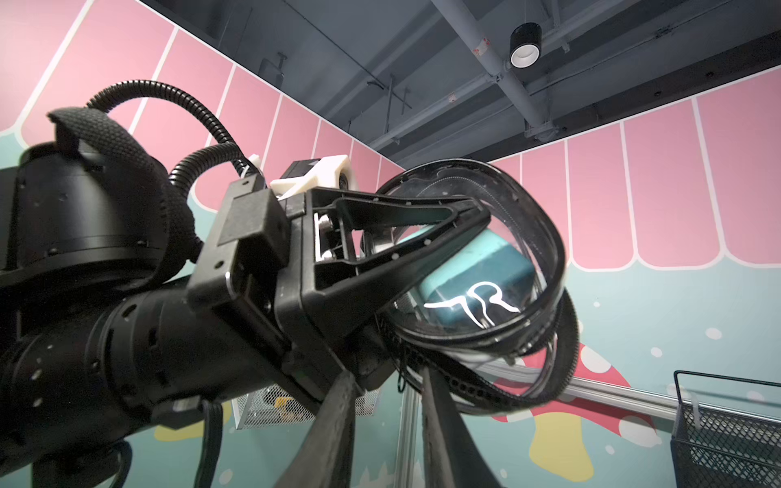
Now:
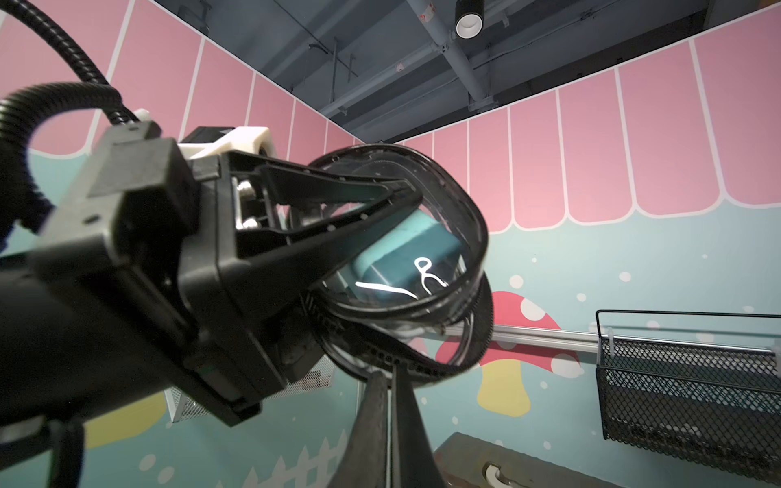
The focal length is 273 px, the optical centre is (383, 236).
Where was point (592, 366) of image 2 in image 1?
[668, 437]
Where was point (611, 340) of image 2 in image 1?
[696, 409]
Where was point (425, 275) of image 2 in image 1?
moved
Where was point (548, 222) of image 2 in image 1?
[613, 263]
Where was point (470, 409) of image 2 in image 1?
[521, 463]
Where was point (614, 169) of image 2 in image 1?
[695, 208]
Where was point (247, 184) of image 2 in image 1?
moved
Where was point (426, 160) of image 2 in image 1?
moved
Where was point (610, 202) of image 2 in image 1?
[690, 245]
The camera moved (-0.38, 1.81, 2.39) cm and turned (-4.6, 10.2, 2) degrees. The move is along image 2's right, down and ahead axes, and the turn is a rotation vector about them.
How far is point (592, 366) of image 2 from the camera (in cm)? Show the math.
Match in image 1: (668, 437)
Lens distortion: small, but non-square pixels can throw off triangulation
Depth by eye ≈ 48.9 cm
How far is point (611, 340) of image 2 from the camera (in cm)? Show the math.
Match in image 1: (696, 409)
Lens distortion: small, but non-square pixels can throw off triangulation
Depth by eye ≈ 44.1 cm
